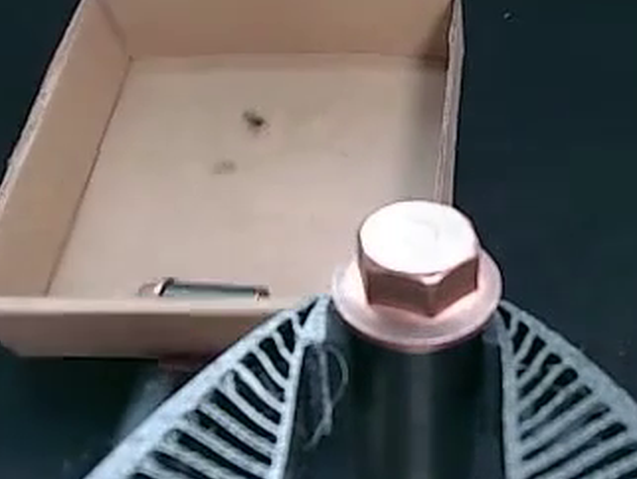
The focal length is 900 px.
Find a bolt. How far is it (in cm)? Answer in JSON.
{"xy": [420, 266], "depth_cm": 11.3}
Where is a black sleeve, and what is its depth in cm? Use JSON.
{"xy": [412, 432], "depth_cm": 12.4}
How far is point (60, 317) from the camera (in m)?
0.30
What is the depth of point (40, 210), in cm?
34.3
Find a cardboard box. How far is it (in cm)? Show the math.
Pixel: (283, 192)
Edge pixels: (8, 165), (454, 165)
Span in pixels = 454 - 8 = 446 px
True span ≈ 16.5 cm
Depth = focal length × true span / span in pixels = 900 × 16.5 / 446 = 33.3 cm
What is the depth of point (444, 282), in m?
0.11
